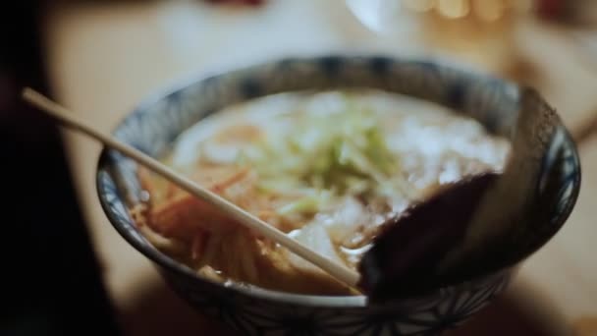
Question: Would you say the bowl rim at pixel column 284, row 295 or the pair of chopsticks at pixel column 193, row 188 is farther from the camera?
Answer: The pair of chopsticks

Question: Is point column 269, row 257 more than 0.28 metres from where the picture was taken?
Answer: Yep

